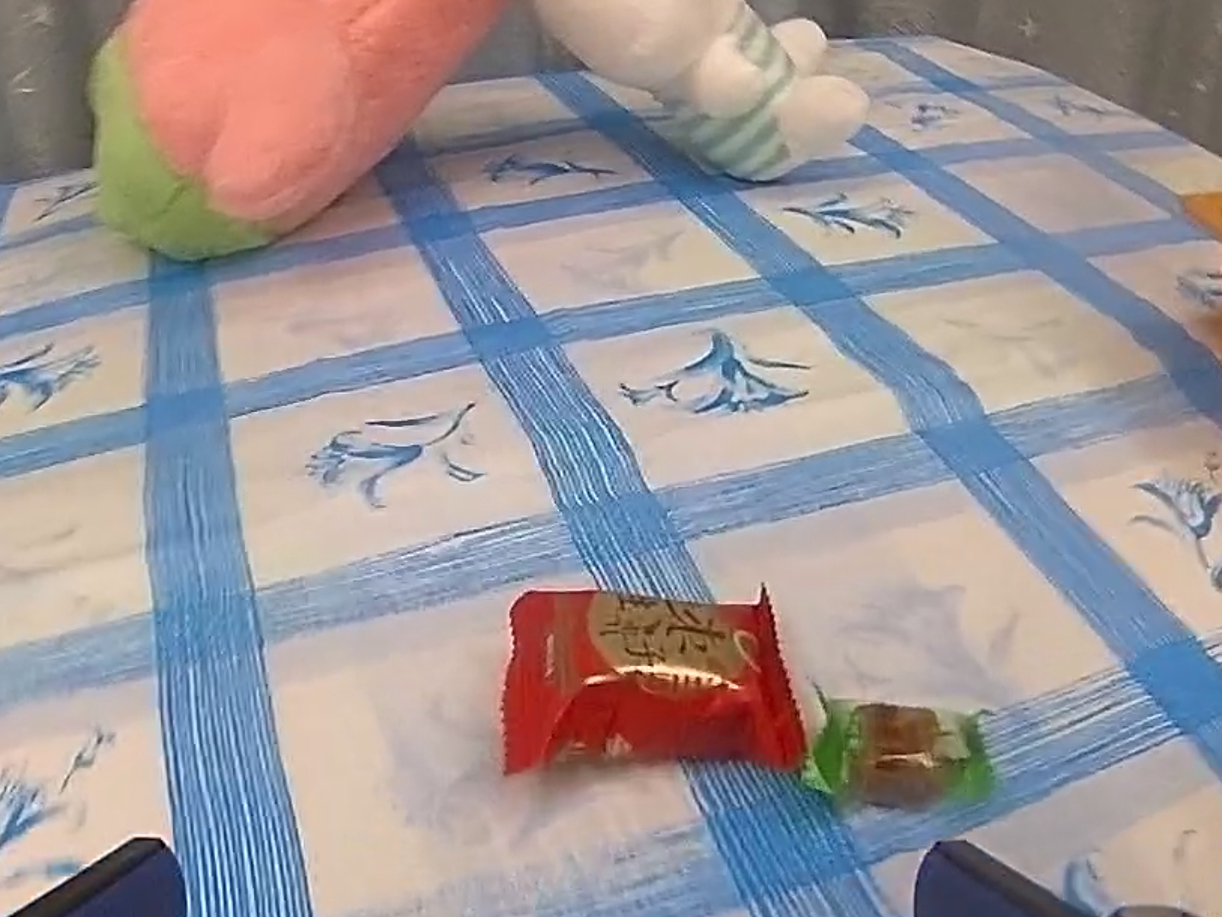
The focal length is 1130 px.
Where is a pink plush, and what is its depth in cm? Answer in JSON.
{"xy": [310, 60], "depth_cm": 39.7}
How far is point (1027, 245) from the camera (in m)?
0.442
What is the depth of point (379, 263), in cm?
45.0
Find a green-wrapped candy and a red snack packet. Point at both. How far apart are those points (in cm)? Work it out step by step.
Green-wrapped candy: at (904, 755), depth ≈ 23.3 cm
Red snack packet: at (648, 678), depth ≈ 23.7 cm
Offset across the image ≈ 5.8 cm
Depth offset = 23.7 - 23.3 = 0.4 cm
Total distance = sqrt(offset across the image^2 + depth offset^2) = sqrt(5.8^2 + 0.4^2) = 5.8 cm
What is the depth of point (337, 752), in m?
0.258
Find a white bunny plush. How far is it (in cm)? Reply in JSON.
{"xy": [689, 14], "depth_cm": 42.1}
